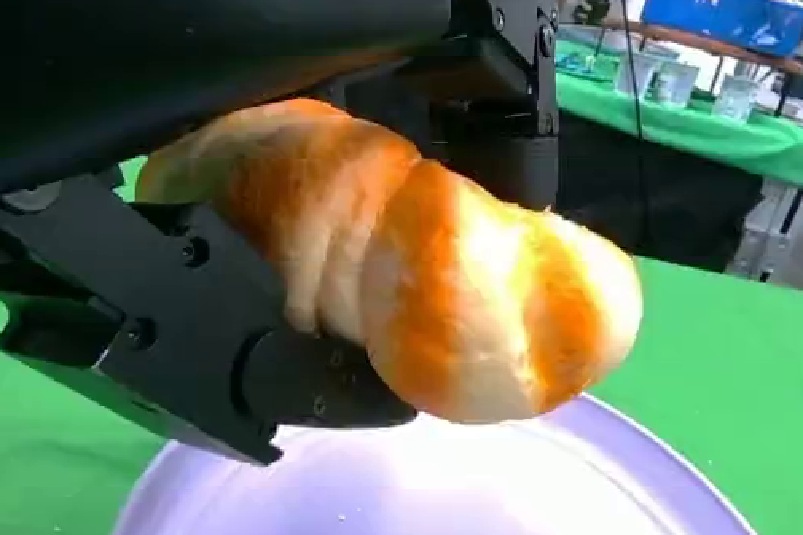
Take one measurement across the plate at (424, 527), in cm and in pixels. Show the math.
True size ≈ 18.7 cm
Edges: (131, 492), (719, 492)
Apparent size = 719 - 131 = 588 px
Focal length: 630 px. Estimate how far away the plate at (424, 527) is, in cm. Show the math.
Distance = focal length · true size / apparent size = 630 · 18.7 / 588 = 20.0 cm
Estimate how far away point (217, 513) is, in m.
0.184
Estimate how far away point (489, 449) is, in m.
0.237
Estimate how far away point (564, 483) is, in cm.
22.9
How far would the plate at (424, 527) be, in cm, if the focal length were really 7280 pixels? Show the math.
Distance = focal length · true size / apparent size = 7280 · 18.7 / 588 = 231.5 cm
